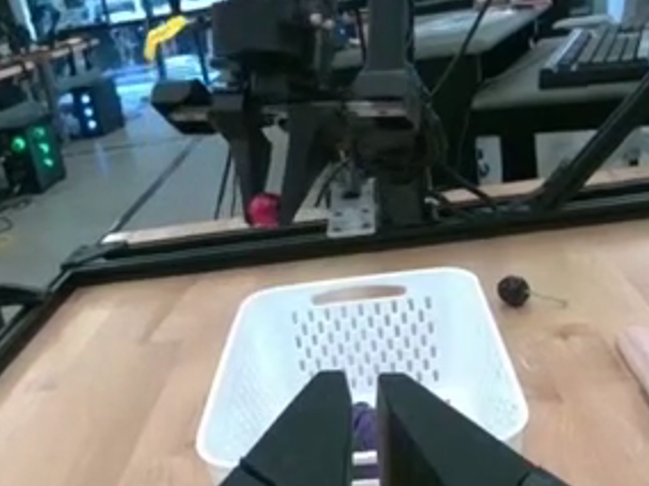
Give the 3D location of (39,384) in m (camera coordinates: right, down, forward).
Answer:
(-0.235, 0.117, 0.596)

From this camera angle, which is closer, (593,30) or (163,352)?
(163,352)

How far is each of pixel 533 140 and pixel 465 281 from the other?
0.673m

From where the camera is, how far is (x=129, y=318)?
0.698 meters

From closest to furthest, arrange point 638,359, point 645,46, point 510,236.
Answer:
1. point 638,359
2. point 510,236
3. point 645,46

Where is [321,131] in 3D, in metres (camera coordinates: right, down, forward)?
(-0.003, -0.073, 0.491)

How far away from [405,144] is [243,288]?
0.695 ft

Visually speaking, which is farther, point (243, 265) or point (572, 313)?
point (243, 265)

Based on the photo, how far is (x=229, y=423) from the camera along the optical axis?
38.0 centimetres

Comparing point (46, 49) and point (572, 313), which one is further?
point (46, 49)

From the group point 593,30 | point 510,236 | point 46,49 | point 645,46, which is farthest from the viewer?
point 46,49

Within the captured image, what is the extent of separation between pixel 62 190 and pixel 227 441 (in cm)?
431.8

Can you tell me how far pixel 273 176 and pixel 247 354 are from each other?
0.141 meters

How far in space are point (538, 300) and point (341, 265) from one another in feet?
0.688

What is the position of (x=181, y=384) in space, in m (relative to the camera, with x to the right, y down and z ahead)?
(-0.111, 0.110, 0.565)

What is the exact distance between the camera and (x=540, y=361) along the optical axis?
52.1 cm

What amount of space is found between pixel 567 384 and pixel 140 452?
28.8 centimetres

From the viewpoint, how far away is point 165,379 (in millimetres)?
576

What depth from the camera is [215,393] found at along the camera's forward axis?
37.2 centimetres

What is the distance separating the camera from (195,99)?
1.678 feet

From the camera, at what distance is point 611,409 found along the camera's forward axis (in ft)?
1.498

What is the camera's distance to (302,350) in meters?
0.496

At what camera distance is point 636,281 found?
61.7 centimetres
